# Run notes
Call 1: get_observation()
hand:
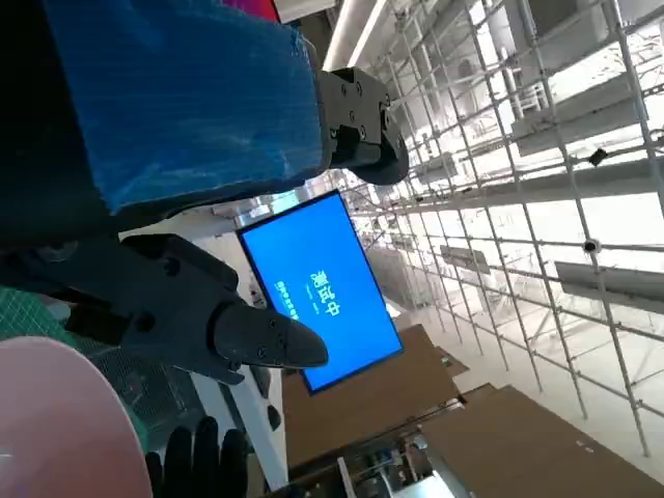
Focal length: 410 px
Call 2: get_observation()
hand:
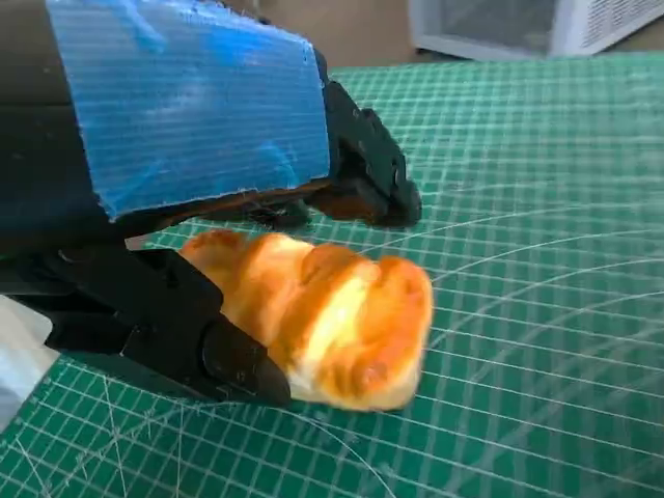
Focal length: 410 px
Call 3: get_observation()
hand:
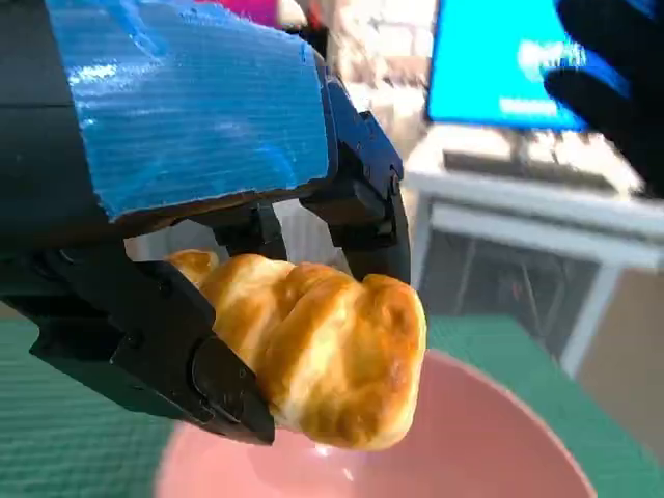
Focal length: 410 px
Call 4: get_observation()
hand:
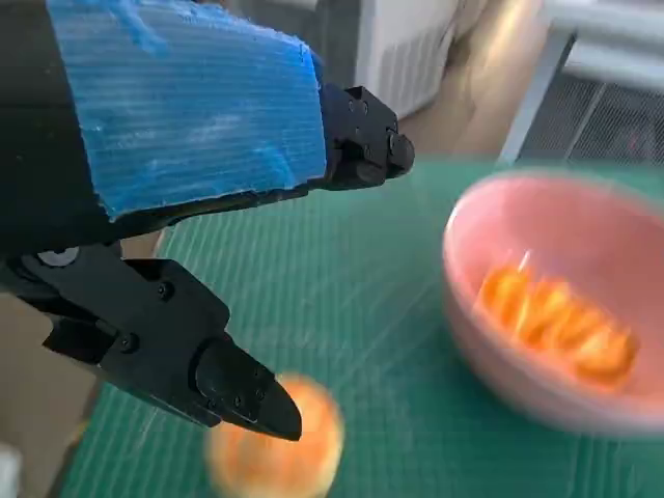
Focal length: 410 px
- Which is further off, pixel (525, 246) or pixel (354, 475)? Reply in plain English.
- The more distant is pixel (525, 246).
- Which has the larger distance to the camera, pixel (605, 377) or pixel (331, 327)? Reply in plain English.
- Pixel (331, 327), by depth.
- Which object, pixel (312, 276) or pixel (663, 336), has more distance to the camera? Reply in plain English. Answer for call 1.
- Pixel (663, 336) lies farther out.
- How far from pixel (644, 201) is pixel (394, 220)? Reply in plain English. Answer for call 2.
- My estimate is 0.13m.
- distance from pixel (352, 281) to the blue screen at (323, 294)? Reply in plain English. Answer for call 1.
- I get 0.11m.
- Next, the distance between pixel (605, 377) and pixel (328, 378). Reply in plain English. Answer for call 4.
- Estimated: 0.18m.
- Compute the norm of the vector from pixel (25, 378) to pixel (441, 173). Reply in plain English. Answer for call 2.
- Straight line: 0.24m.
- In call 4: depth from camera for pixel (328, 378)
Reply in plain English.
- Maybe 0.29m.
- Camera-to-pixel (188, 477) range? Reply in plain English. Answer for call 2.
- Somewhere near 0.15m.
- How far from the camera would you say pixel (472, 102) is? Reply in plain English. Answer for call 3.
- Around 1.15m.
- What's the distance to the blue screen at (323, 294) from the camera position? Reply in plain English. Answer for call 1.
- Around 1.37m.
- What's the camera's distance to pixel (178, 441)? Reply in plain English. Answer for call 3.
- Close to 0.18m.
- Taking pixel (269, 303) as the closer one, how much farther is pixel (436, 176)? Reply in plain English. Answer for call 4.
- Pixel (436, 176) is 0.13m farther back.
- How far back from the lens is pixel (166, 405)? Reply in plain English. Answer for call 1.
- Roughly 1.51m from the viewpoint.
